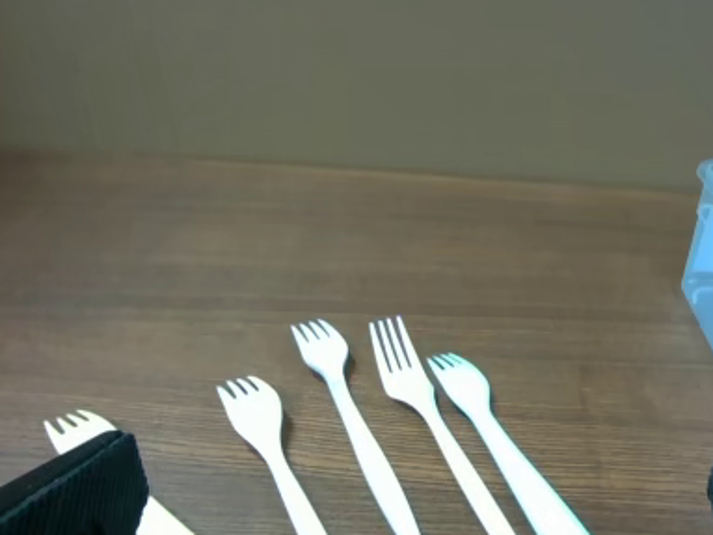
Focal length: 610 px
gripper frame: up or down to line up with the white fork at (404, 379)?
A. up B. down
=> B.
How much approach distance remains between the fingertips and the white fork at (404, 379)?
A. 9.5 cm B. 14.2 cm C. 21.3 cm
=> C.
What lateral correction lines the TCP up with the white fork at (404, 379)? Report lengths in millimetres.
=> Left by 16 mm
